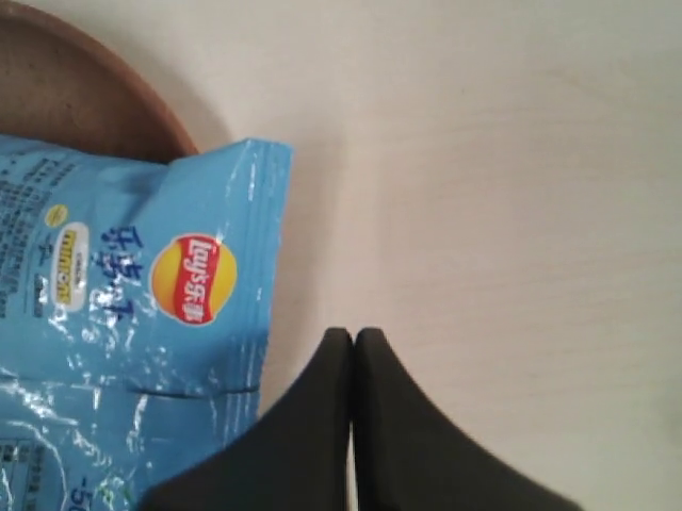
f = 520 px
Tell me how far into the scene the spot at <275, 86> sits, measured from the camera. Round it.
About 15cm

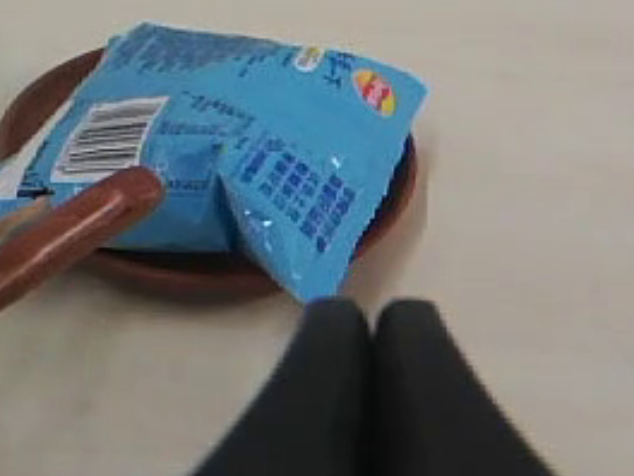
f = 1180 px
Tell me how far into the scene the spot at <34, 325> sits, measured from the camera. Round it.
About 37cm

